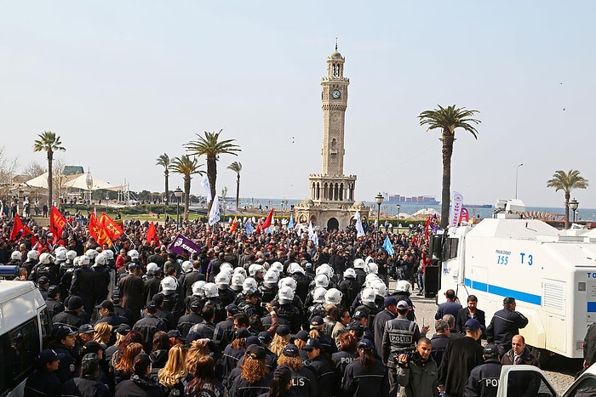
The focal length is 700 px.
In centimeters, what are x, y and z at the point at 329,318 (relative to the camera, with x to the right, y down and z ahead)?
(45, 172, 1010)

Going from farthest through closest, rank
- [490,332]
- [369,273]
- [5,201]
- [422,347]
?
[5,201] > [369,273] > [490,332] > [422,347]

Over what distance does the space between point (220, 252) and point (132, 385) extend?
12428 mm

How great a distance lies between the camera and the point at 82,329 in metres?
8.84

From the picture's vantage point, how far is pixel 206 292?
11398mm

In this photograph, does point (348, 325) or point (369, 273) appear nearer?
point (348, 325)

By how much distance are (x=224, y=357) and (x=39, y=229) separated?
26.0m

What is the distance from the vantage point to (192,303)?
10516 millimetres

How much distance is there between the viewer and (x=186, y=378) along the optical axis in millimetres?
7242

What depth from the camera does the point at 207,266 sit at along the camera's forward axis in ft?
63.2

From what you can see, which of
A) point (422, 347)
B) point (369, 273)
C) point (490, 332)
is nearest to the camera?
point (422, 347)

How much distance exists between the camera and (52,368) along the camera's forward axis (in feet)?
24.4

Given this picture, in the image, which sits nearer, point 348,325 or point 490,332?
point 348,325

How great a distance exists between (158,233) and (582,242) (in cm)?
2422

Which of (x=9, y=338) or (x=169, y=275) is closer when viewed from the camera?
(x=9, y=338)

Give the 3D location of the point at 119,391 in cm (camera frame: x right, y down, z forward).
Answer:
(-173, 188, 683)

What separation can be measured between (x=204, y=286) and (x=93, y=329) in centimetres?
274

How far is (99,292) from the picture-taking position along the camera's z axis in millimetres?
14883

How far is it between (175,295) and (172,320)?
1.40 metres

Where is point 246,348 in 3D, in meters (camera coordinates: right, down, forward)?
(-0.58, 1.71, 8.00)

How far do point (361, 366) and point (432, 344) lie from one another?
1974 millimetres

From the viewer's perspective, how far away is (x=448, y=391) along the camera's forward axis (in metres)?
9.16

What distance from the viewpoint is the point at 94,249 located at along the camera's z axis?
60.3 ft
